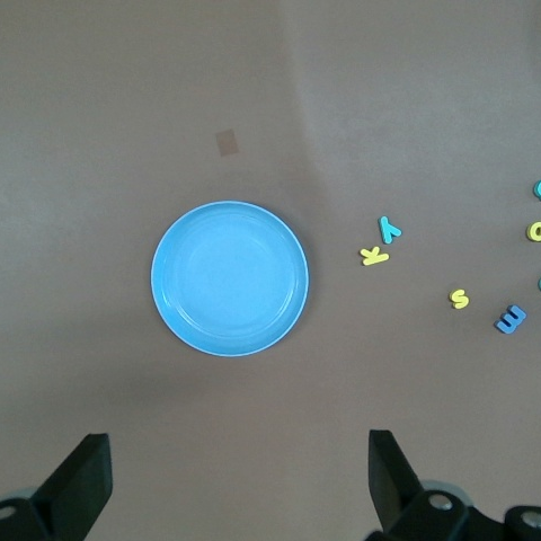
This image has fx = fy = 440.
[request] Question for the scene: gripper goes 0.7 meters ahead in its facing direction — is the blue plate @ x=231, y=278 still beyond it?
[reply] Nope
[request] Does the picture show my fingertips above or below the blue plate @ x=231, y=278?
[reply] In the picture, the fingertips are below the blue plate @ x=231, y=278.
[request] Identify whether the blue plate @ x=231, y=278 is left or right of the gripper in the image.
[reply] Looks like left.
